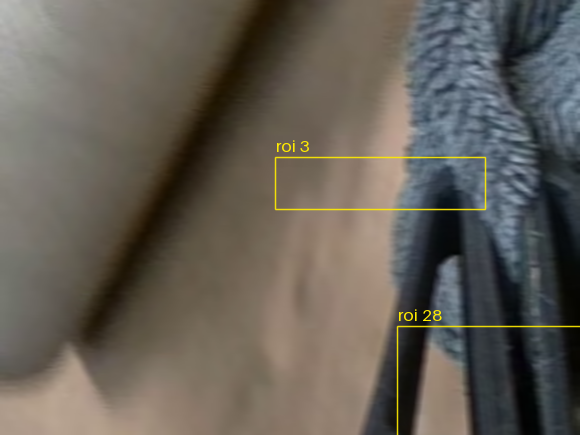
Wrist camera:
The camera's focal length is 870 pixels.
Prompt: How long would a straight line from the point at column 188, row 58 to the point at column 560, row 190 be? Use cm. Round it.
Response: About 25 centimeters

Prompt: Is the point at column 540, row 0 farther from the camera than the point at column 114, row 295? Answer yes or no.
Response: No

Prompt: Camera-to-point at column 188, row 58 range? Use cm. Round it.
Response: About 34 centimeters

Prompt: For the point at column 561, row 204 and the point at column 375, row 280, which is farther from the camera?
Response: The point at column 375, row 280

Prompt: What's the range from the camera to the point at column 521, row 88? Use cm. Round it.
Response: About 11 centimeters

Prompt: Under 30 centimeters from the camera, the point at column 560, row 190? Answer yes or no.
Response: Yes

